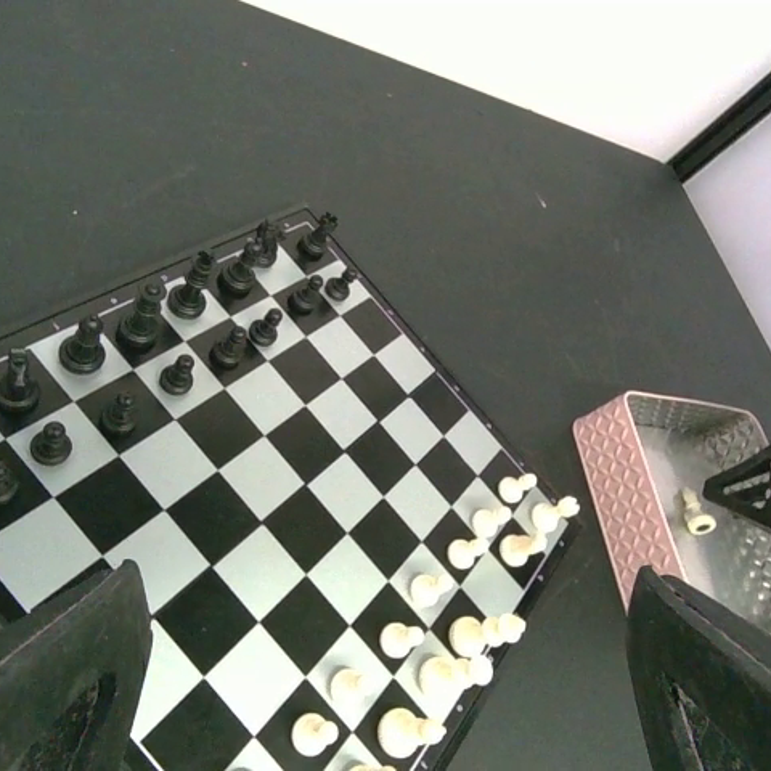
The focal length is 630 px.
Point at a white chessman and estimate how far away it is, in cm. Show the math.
Position in the image: (403, 731)
Opposite edges: (378, 733), (444, 733)
Size in pixels = 444 - 378 = 66 px
True size ~ 2.9 cm
Distance from the camera = focal length * true size / size in pixels = 630 * 2.9 / 66 = 27.7 cm
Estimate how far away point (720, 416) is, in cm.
51.9
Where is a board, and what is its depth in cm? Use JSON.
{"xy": [278, 498], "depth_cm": 30.7}
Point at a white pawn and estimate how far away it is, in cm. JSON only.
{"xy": [400, 638], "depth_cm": 29.5}
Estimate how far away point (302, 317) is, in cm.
36.8
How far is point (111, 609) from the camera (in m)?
0.08
